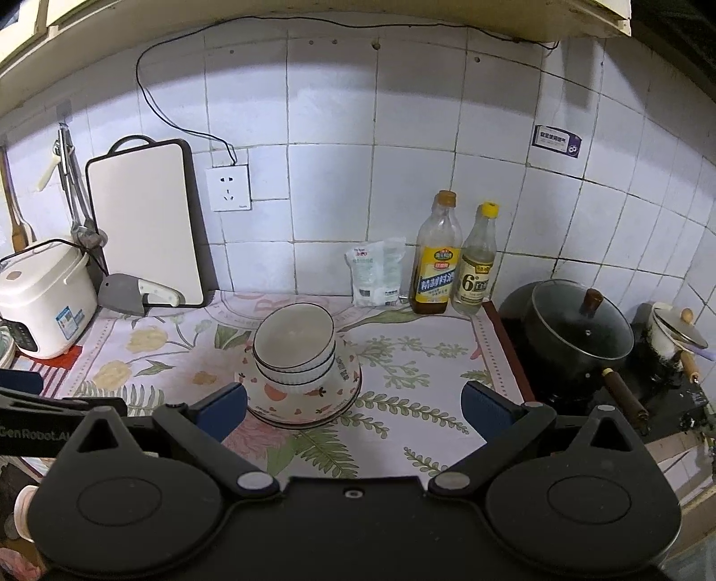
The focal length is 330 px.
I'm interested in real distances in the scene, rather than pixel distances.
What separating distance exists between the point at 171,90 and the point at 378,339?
629mm

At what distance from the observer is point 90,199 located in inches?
21.25

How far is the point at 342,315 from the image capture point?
689 millimetres

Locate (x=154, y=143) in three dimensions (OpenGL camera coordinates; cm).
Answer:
(-38.1, 31.7, -49.7)

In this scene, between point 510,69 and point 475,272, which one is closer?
point 510,69

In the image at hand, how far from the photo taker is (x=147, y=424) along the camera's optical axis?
7.7cm

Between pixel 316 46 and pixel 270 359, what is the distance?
1.661 ft

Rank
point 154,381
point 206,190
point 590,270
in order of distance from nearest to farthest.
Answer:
point 154,381, point 206,190, point 590,270

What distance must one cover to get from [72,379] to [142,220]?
0.370 meters

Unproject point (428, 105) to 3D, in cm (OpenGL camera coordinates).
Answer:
(13.0, 35.1, -48.8)

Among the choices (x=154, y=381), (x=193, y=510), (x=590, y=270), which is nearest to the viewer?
(x=193, y=510)

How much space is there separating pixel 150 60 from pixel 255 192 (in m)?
0.361

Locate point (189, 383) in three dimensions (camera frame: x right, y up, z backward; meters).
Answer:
(-0.291, -0.132, -0.531)

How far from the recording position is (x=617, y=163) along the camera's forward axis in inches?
20.08

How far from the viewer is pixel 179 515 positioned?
0.042m

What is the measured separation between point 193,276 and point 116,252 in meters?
0.212

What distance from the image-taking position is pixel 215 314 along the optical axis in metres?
0.675

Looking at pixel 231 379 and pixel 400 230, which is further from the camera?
pixel 400 230

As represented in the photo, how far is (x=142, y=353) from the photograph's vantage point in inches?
22.64

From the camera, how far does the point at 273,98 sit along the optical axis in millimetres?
479

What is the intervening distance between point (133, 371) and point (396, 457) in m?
0.508

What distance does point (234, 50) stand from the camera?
0.415 m

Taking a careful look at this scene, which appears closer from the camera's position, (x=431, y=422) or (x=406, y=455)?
(x=406, y=455)
